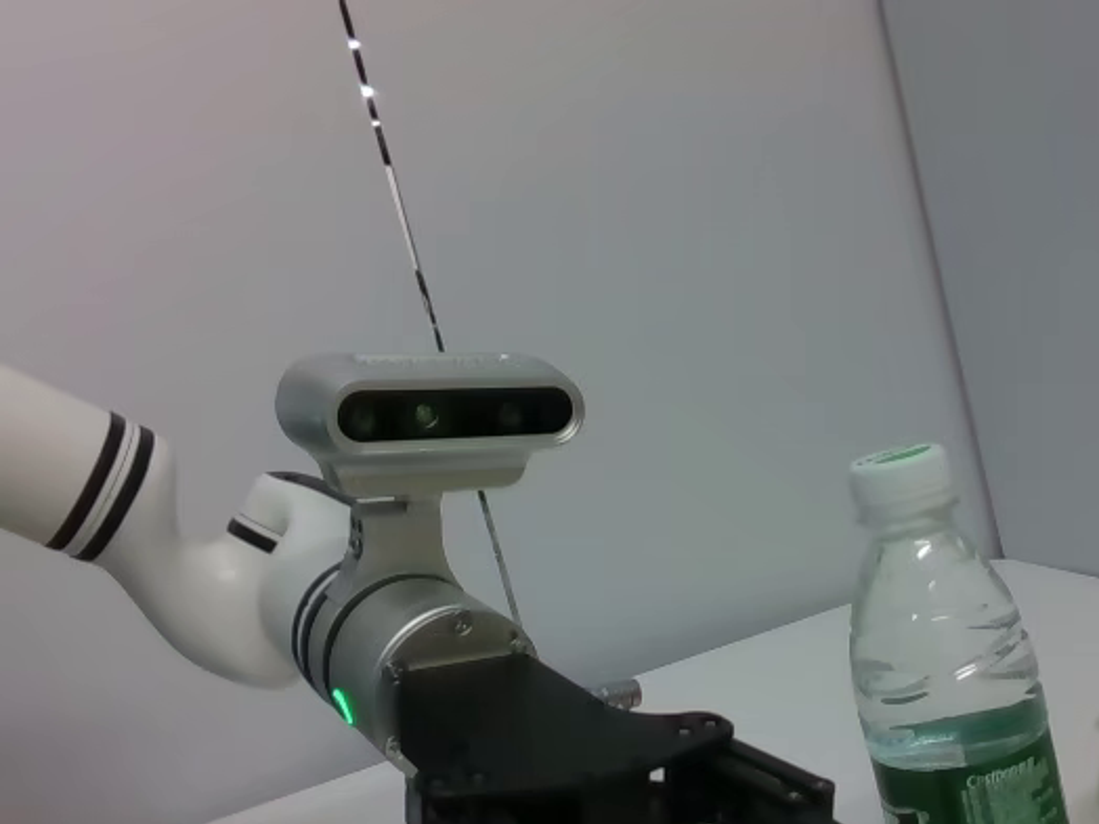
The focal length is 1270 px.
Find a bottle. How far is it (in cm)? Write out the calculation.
Position in the image: (953, 713)
Endpoints: (867, 741), (1043, 702)
Span in the image = √((1043 - 867)² + (741 - 702)²) = 180 px
Real span ≈ 5.7 cm
Depth = focal length × real span / span in the image = 1270 × 5.7 / 180 = 40.2 cm
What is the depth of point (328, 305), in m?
0.816
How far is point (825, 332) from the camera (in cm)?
89.7
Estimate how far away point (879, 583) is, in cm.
40.6
